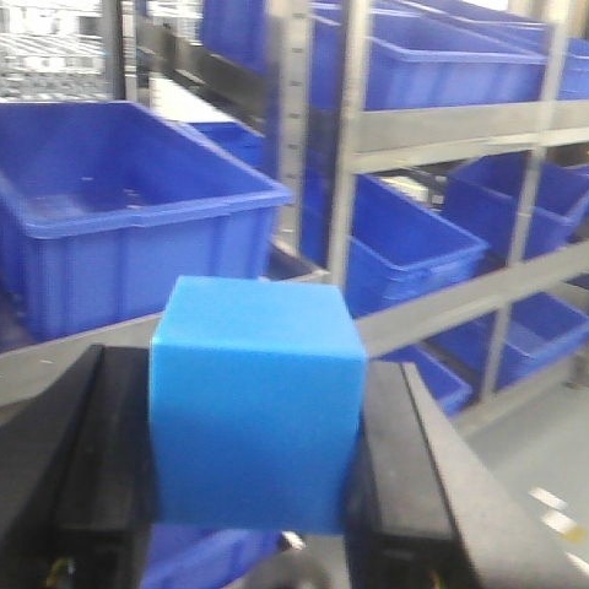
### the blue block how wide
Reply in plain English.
The blue block has a width of 1.3 inches.

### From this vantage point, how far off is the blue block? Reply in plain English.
Along the camera's viewing axis, the blue block is 3.7 inches out.

